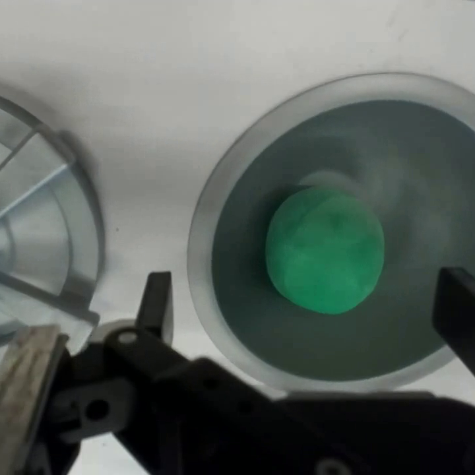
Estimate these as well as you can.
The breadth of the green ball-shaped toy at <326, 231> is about 53 mm.
